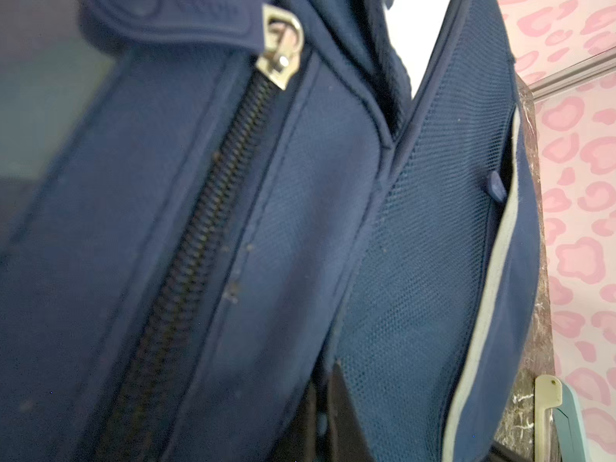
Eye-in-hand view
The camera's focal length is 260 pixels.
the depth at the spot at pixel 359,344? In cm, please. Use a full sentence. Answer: The distance from the camera to the spot at pixel 359,344 is 9.8 centimetres.
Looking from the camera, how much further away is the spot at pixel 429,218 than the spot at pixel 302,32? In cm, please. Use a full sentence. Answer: The additional distance from the camera to the spot at pixel 429,218, beyond the spot at pixel 302,32, is 4.7 centimetres.
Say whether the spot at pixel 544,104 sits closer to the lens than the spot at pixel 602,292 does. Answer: No
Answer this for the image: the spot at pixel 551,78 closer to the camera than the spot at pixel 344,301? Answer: No
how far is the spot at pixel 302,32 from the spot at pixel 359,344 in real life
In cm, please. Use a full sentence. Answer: The estimated distance from the spot at pixel 302,32 to the spot at pixel 359,344 is 9.7 centimetres.
